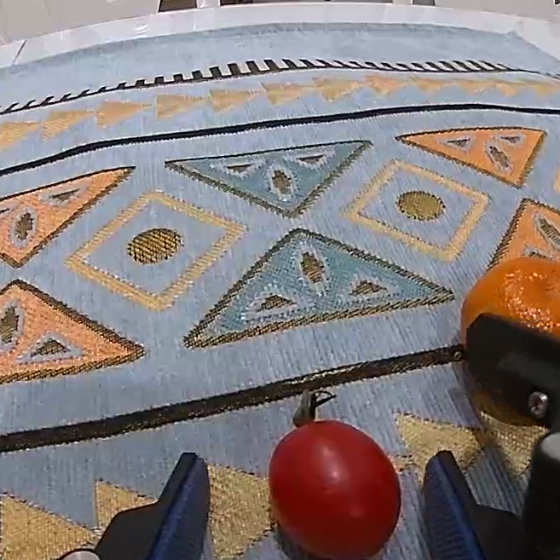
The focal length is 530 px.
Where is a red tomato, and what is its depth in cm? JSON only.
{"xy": [335, 491], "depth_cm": 10.2}
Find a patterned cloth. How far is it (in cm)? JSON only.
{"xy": [143, 268], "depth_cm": 16.4}
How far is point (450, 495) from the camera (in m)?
0.098
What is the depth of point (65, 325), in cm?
14.9
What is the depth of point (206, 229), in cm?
17.7
